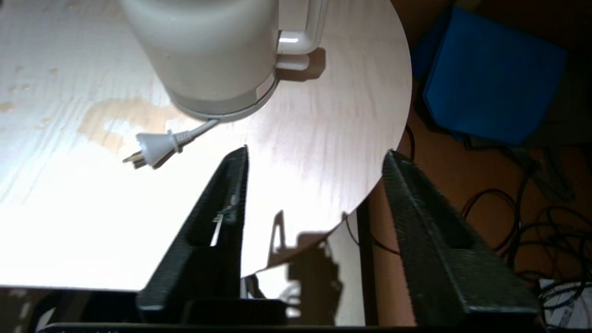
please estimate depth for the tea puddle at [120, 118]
0.353 m from the camera.
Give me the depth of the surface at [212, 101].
0.311 m.
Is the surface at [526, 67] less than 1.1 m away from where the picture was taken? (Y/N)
Y
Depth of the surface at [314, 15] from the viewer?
Roughly 0.267 m.
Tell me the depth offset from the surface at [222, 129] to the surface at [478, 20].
Something like 0.258 m.
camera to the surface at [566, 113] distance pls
The surface at [566, 113] sits about 0.658 m away.
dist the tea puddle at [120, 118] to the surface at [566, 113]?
~0.872 m
